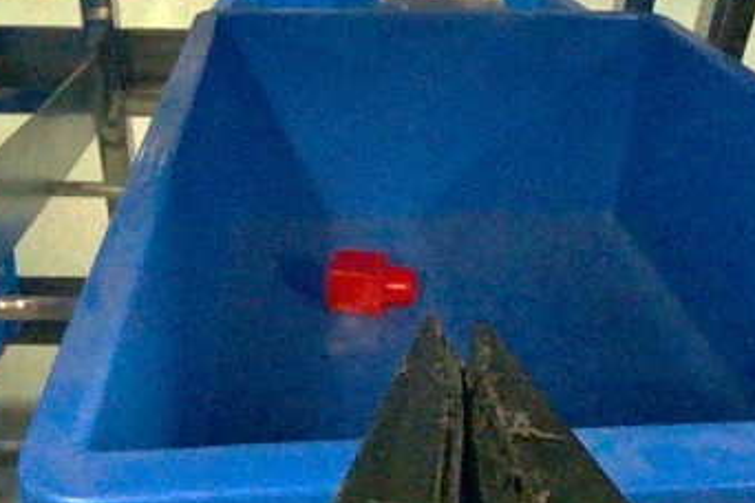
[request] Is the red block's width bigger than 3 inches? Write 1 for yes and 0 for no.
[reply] 0
